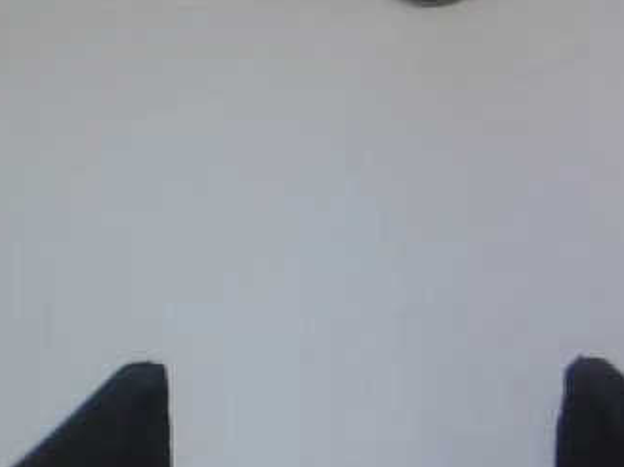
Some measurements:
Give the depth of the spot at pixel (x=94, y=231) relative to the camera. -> ~424 mm
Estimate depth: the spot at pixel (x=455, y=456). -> ~346 mm
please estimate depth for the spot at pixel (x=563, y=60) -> ~438 mm
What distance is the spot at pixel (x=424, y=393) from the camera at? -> ~360 mm
